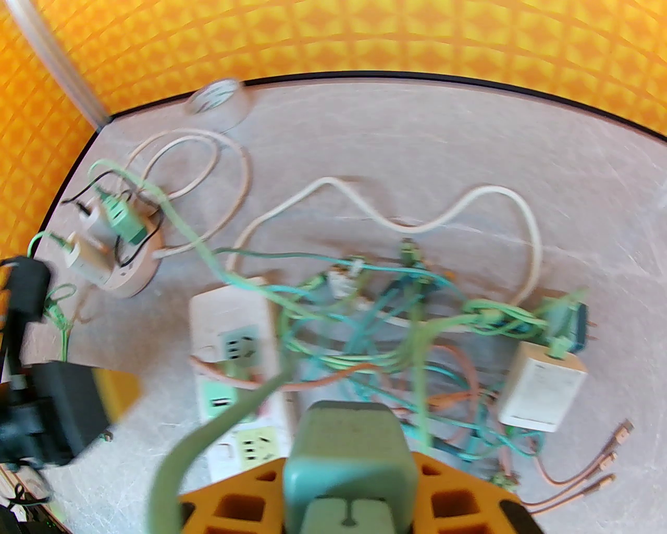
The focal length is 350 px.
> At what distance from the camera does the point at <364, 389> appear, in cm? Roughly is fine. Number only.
27
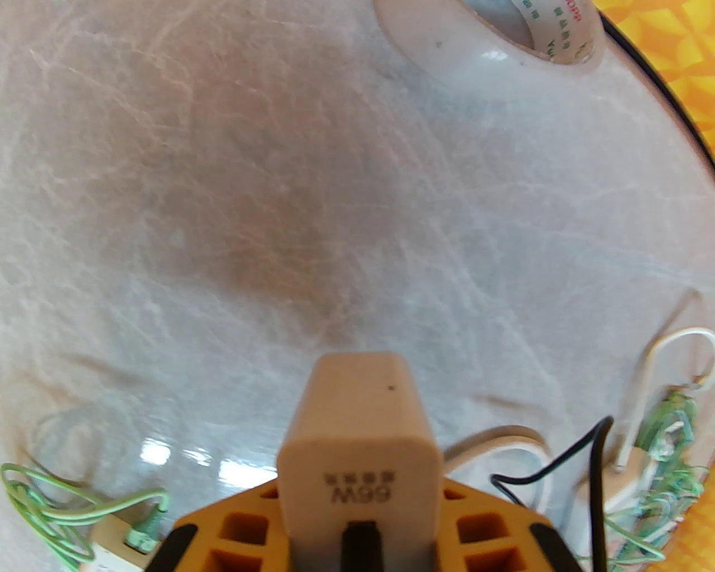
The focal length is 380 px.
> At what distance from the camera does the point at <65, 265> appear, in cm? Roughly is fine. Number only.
11
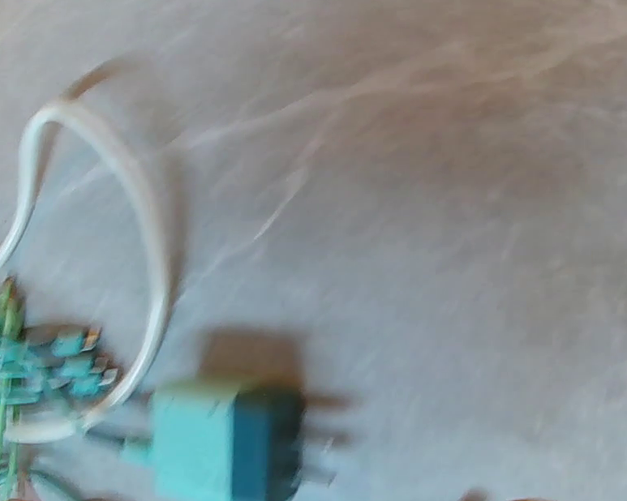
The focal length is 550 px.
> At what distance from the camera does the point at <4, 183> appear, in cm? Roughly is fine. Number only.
25
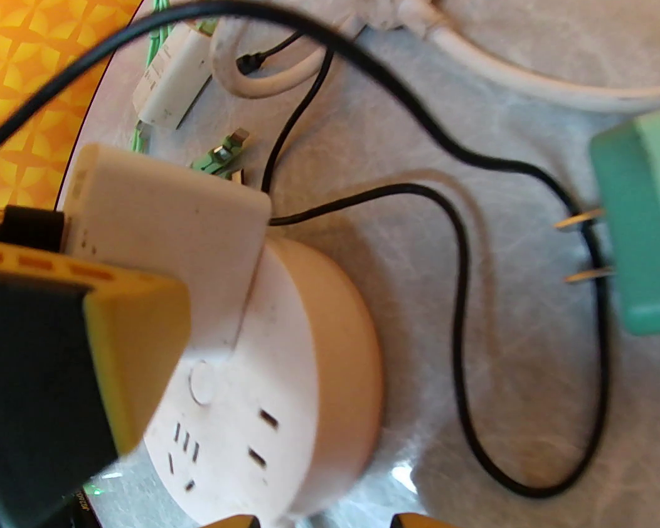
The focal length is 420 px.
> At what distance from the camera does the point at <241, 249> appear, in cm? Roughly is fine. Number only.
10
